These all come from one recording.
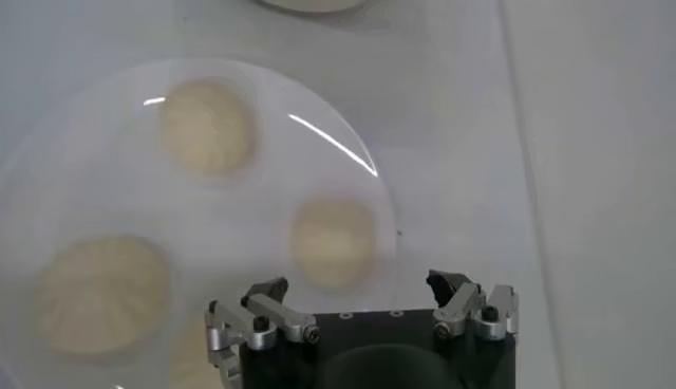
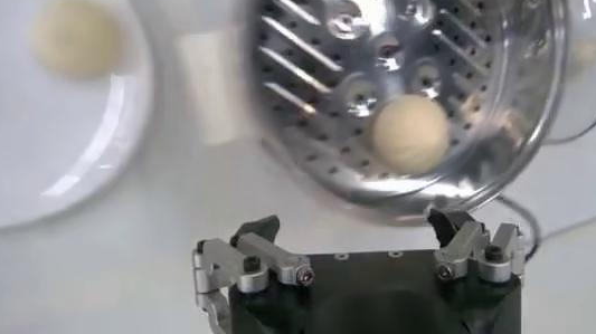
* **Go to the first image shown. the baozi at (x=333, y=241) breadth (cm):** 8.8
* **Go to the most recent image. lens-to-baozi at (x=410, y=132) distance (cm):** 33.3
